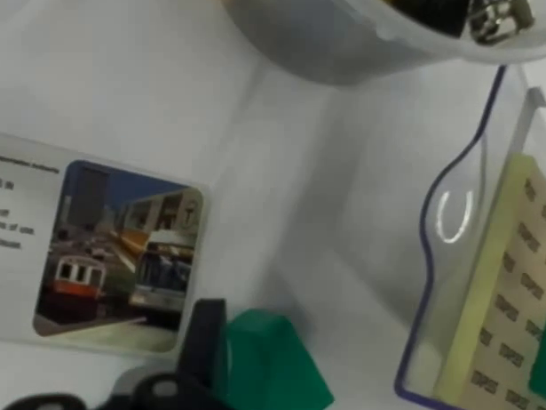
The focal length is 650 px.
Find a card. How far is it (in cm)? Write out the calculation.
Location: (34, 246)
Opposite edges: (13, 339), (52, 147)
Apparent size = √((52 − 13)² + (339 − 147)²) = 196 px
True size ≈ 5.4 cm
Depth = focal length × true size / apparent size = 650 × 5.4 / 196 = 17.9 cm
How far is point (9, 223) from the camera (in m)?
0.179
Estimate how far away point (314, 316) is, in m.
0.216
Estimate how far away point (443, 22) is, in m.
0.180
